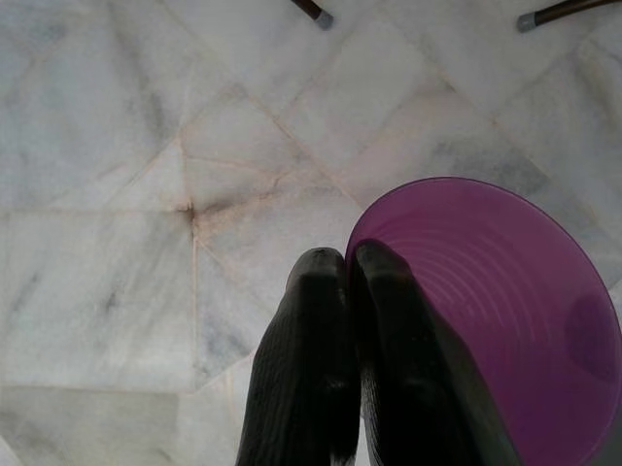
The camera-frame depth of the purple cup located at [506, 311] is 0.125 metres.
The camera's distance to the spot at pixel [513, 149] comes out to 0.636 metres.
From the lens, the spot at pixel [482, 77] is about 0.650 metres away.
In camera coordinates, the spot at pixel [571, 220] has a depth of 0.617 metres.
